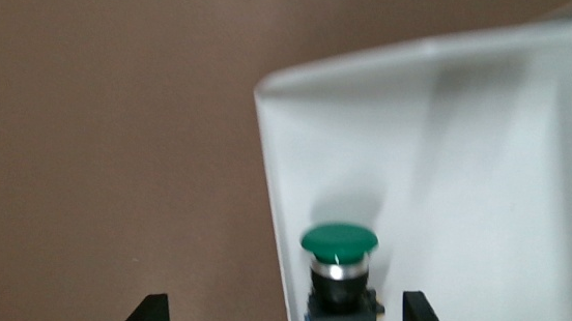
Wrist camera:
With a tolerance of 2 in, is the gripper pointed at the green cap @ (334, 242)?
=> yes
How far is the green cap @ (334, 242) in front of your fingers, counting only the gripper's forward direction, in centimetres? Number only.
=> 8.6
